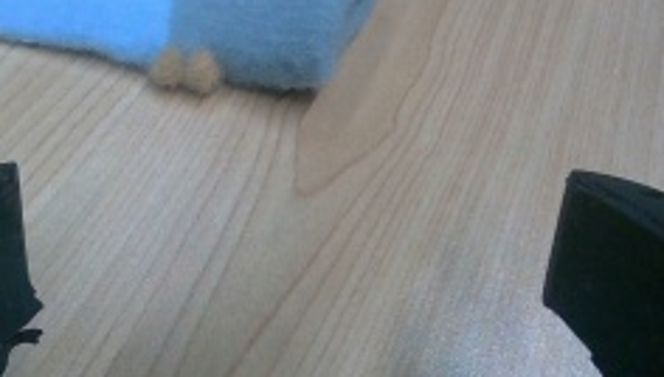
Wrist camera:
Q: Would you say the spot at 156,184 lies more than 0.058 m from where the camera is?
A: Yes.
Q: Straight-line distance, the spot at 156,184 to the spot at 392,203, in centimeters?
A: 5.5 cm.
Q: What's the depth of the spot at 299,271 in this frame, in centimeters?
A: 13.1 cm.
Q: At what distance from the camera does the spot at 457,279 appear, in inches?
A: 5.4 in.
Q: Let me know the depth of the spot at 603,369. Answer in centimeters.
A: 9.0 cm.
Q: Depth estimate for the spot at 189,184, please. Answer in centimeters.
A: 14.1 cm.
